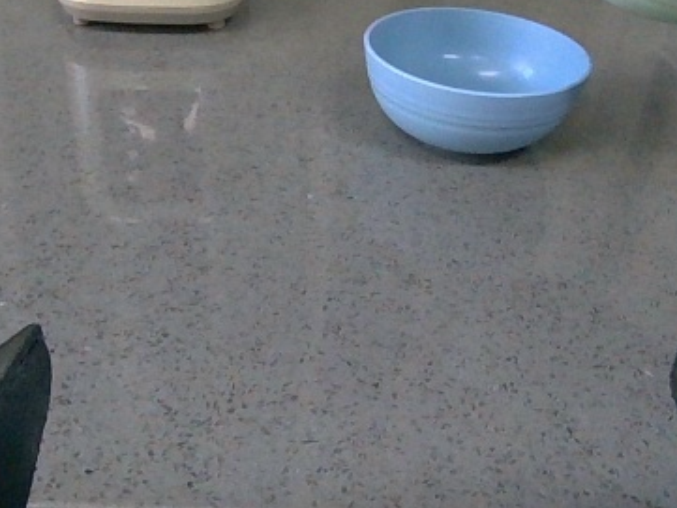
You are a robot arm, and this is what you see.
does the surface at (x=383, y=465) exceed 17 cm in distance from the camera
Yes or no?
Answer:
Yes
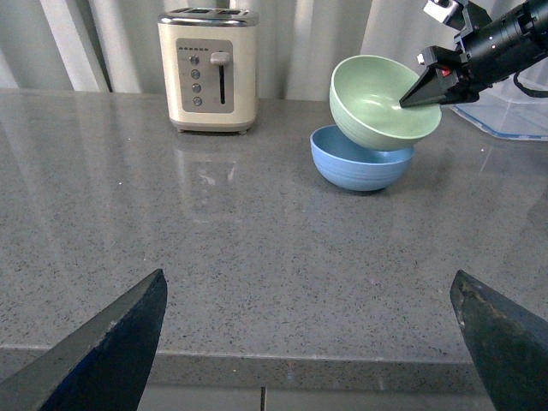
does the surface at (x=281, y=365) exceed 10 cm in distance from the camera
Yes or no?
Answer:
Yes
